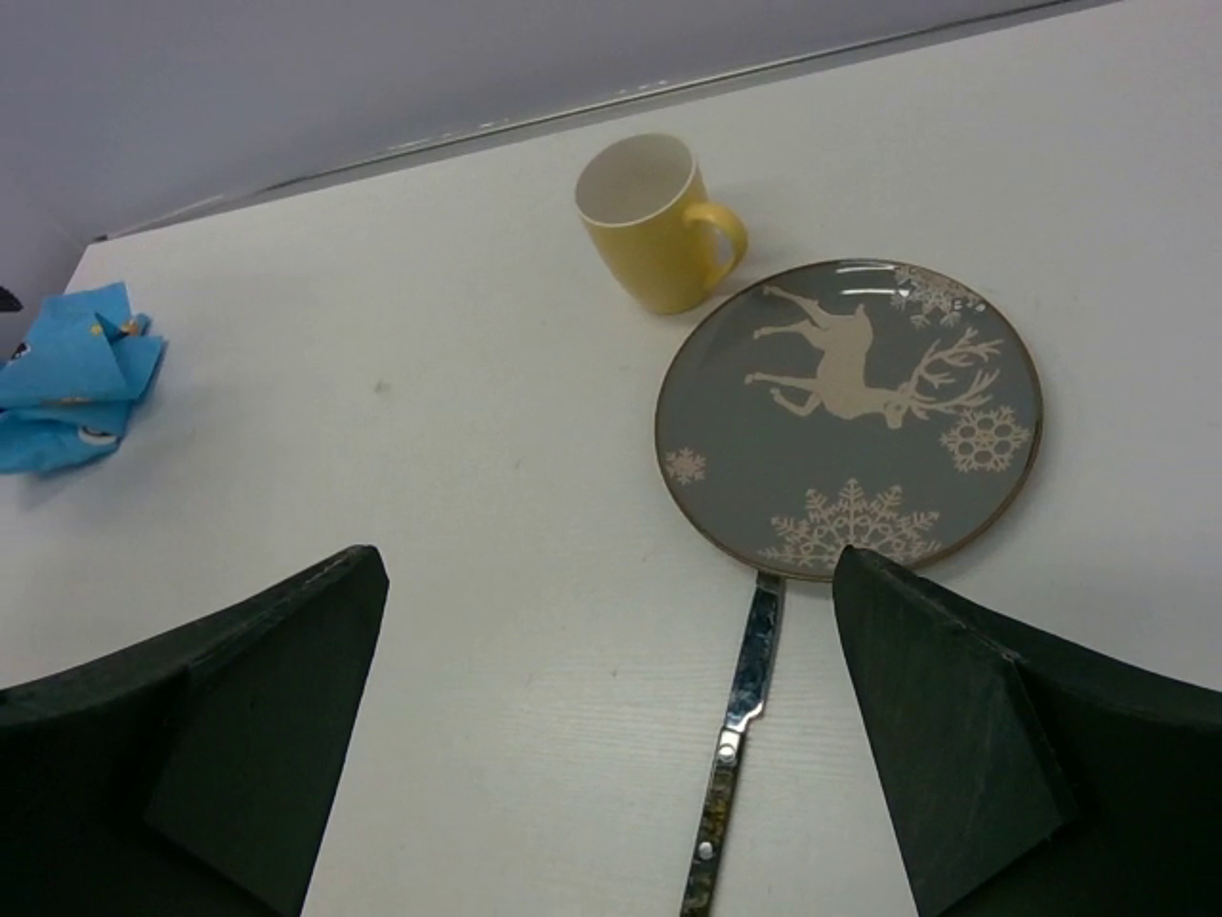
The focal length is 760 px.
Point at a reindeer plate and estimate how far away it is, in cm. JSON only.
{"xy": [854, 402], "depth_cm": 43.8}
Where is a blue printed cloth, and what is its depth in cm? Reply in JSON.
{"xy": [86, 362], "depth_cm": 65.8}
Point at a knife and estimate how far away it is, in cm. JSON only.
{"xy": [757, 654], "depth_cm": 39.5}
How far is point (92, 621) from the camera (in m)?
0.577
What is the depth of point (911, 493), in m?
0.399
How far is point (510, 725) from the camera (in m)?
0.427
